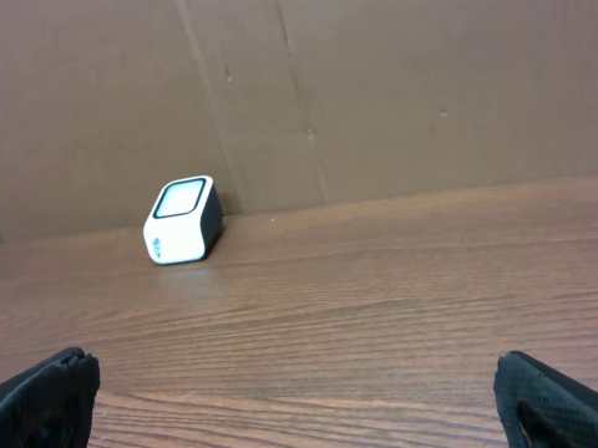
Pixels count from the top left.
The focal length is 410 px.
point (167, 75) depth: 629 mm.
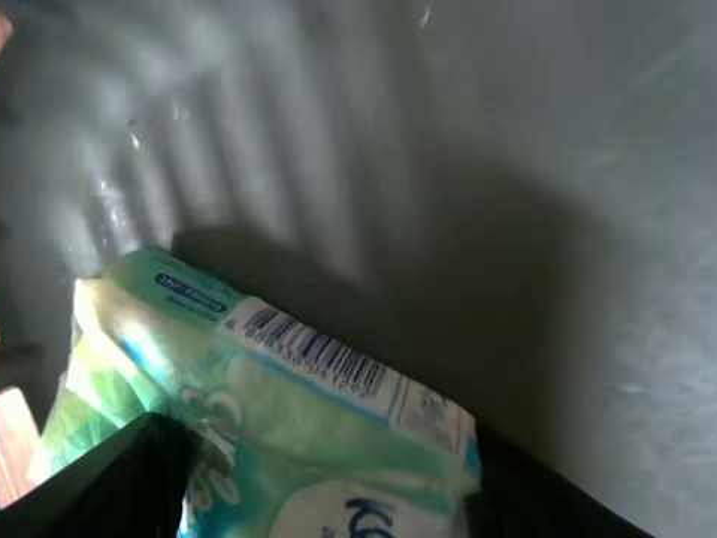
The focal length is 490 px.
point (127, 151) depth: 103 mm.
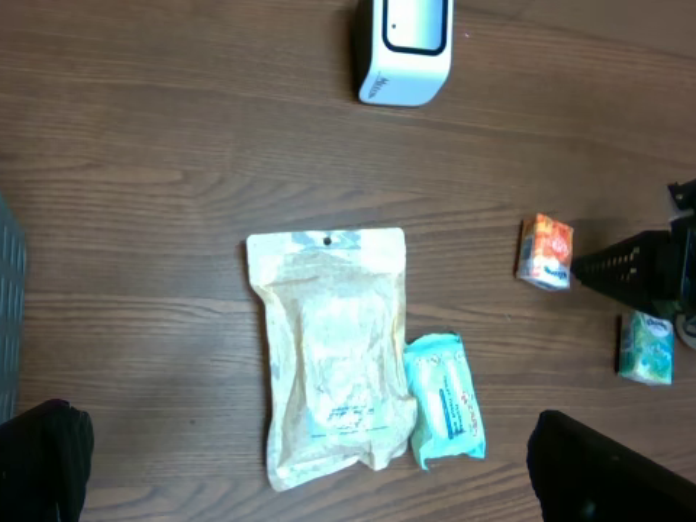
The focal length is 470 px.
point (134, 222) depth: 419 mm.
